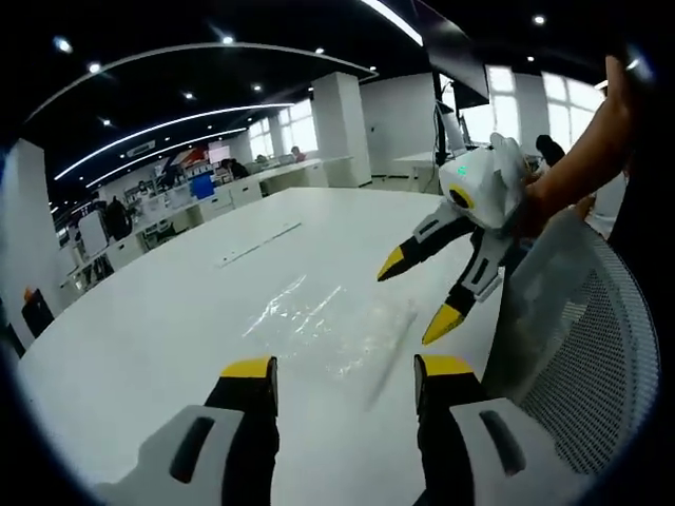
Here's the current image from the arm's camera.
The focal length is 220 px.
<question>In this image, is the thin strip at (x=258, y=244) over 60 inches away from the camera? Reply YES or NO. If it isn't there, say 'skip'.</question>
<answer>NO</answer>
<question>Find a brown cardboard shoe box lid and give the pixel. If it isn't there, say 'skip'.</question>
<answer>skip</answer>
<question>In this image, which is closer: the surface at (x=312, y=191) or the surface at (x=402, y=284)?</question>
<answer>the surface at (x=402, y=284)</answer>
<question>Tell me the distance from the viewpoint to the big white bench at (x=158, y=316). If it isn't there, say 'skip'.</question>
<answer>14.2 inches</answer>
